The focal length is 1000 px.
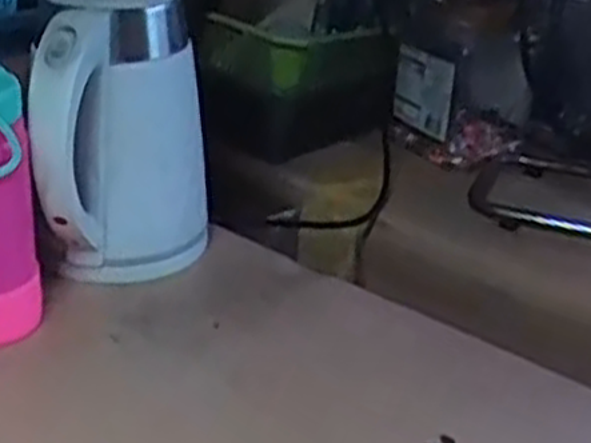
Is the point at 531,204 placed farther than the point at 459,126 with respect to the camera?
No

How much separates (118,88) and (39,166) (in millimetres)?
78

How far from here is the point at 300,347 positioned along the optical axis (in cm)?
71.4

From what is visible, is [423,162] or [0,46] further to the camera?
[423,162]

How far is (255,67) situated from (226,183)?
128 mm

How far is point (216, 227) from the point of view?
862mm

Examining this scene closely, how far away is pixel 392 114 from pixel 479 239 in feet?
0.721

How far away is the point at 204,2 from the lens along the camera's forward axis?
1134 mm

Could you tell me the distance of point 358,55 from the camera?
1060 millimetres

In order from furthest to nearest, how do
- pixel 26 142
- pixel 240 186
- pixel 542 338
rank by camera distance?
pixel 240 186, pixel 542 338, pixel 26 142

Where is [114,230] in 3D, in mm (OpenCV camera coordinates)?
(-137, 7, 754)

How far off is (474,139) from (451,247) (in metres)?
0.211

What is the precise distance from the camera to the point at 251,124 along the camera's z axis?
1.062 metres

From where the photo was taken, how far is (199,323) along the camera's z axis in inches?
28.49

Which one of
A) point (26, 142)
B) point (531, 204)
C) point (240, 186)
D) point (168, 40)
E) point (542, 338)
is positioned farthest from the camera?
point (240, 186)

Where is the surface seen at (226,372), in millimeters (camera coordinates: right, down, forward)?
(-48, 104, 689)

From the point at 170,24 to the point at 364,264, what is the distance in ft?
1.179

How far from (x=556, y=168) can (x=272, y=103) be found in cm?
29.8

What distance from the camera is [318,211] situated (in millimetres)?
994

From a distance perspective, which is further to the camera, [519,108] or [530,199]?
[519,108]

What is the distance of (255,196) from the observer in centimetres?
104.8

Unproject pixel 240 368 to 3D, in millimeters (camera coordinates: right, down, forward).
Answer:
(-38, 101, 693)

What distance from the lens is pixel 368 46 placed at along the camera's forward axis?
1.068 m
